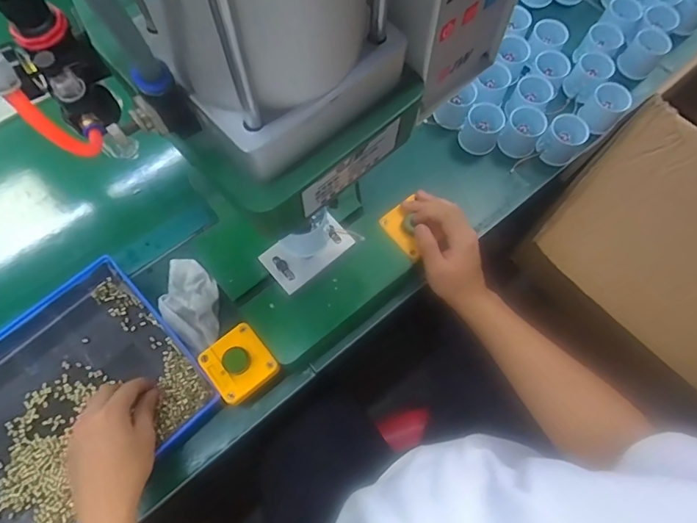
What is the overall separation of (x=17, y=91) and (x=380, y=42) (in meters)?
0.185

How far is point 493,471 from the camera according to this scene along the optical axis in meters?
0.397

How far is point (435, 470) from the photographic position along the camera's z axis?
0.465 m

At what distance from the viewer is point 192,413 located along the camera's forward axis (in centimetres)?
51.9

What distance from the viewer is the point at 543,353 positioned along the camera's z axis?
0.539m

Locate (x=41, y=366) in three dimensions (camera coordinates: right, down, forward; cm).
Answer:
(-37.4, 12.7, 56.3)

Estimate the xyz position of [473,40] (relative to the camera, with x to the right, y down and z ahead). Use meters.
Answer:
(0.082, -0.144, 0.299)

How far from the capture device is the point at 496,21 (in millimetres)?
298

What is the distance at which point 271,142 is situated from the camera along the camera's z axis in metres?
0.229

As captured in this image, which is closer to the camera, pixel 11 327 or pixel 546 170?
pixel 11 327

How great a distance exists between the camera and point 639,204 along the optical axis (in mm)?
598

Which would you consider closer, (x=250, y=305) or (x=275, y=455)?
(x=250, y=305)

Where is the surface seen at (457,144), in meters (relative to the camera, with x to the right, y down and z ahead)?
(0.163, -0.176, 0.687)

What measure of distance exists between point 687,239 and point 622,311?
7.46 inches

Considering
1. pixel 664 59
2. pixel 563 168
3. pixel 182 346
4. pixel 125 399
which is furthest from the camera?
pixel 664 59

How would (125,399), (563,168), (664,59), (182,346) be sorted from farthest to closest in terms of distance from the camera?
(664,59), (563,168), (182,346), (125,399)

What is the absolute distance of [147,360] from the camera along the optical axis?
556 millimetres

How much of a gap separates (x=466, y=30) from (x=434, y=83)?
35 millimetres

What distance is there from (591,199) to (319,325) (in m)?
0.438

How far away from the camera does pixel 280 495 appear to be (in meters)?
0.707

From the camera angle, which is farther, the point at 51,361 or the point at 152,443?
the point at 51,361

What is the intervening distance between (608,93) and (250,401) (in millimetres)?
662

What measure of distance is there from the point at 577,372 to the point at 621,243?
256 mm
